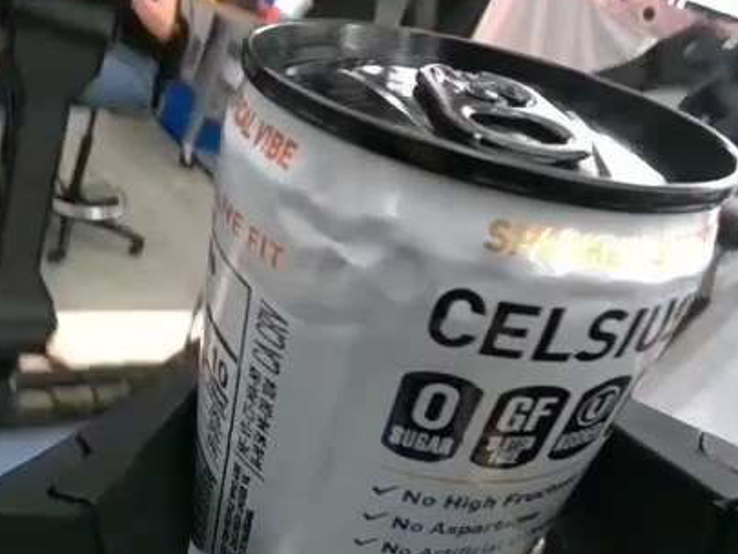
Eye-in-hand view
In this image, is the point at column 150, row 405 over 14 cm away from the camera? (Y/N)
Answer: N
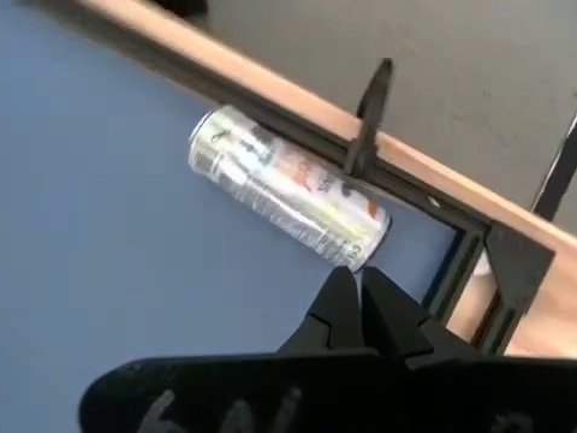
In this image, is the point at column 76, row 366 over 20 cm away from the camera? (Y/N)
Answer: Y
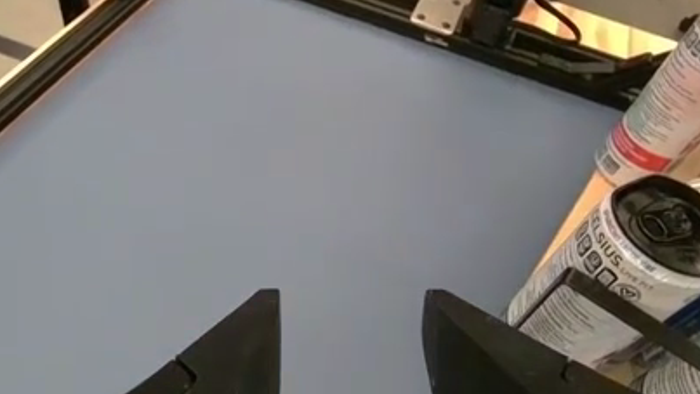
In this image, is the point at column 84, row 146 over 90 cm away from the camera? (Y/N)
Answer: N
